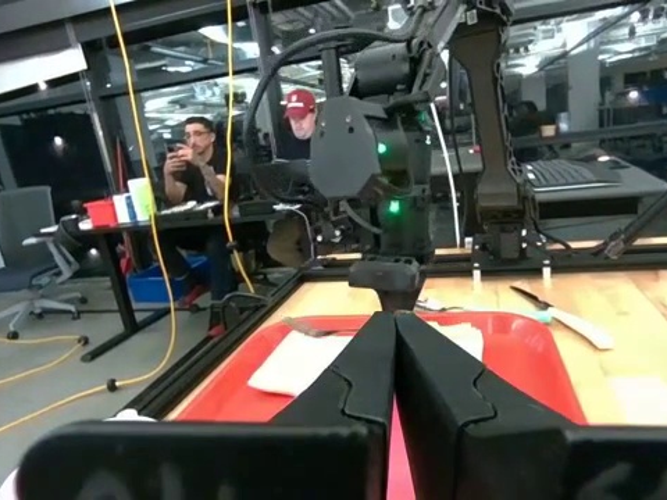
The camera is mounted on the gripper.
> How much distance separates the camera from the point at (x=323, y=321) in cm? Format: JSON
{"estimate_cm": 60}
> How much distance separates the camera from the point at (x=29, y=338) in cm? Format: JSON
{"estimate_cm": 365}
> How much distance separates the camera from the point at (x=47, y=363) in cm? Format: JSON
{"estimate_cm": 316}
> How much distance separates the camera from the point at (x=357, y=185) in cm? Format: JSON
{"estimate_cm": 35}
